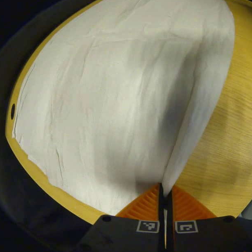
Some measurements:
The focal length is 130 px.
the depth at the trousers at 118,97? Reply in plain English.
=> I'd say 135 millimeters.
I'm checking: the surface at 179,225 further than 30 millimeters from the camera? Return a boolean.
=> True
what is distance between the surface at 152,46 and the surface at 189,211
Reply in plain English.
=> Looks like 178 millimeters.
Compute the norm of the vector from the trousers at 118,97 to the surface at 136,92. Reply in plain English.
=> Best guess: 20 millimeters.
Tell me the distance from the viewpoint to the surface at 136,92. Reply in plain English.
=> It's about 126 millimeters away.
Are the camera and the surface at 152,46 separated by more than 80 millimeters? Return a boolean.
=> True
